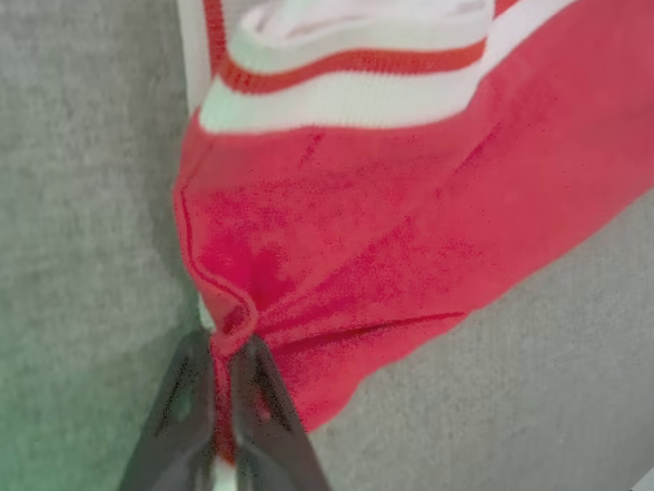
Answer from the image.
**Estimate the true distance between the surface at (x=116, y=248) and the surface at (x=13, y=47). Give it in m. Roughly is fine.**
Approximately 0.04 meters.

**Looking at this photo, what's the depth of the surface at (x=147, y=88) (m)? Roughly is fine.**
Approximately 0.10 meters.

**What's the range from the camera to the surface at (x=588, y=49) (m)? Roughly is fine.**
Approximately 0.19 meters.

**Looking at this photo, what's the depth of the surface at (x=52, y=359) (m)? Roughly is fine.**
Approximately 0.09 meters.

**Find the distance between the surface at (x=168, y=302) and the camera. Give it in m. Roughly is fine.**
Approximately 0.10 meters.

